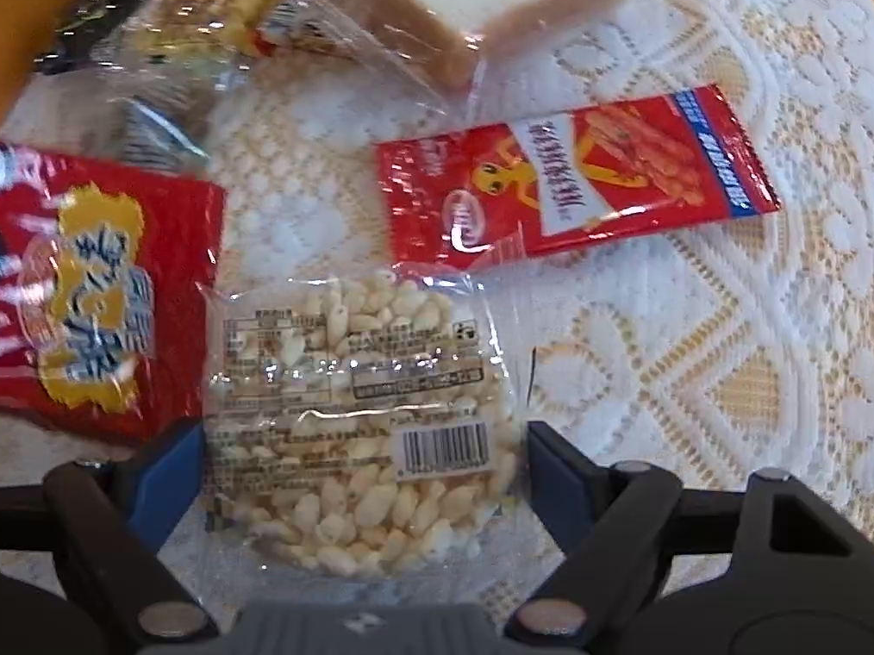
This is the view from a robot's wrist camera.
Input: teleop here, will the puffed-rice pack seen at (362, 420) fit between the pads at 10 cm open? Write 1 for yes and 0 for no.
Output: 1
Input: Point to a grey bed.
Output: not visible
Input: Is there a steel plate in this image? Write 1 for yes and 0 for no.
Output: 0
